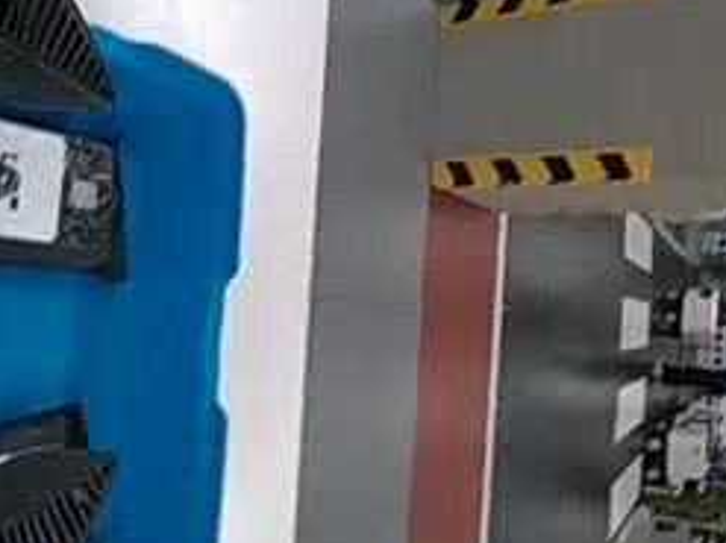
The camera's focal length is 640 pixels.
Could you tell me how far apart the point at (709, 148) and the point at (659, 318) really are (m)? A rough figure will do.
approximately 7.67 meters

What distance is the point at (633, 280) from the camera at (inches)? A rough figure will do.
approximately 273 inches

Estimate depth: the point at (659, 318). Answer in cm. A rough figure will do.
approximately 898 centimeters

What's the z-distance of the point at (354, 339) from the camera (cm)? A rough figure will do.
approximately 208 centimeters

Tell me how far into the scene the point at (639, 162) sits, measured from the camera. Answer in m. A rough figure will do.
approximately 2.13 meters

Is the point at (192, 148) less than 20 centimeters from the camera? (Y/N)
N

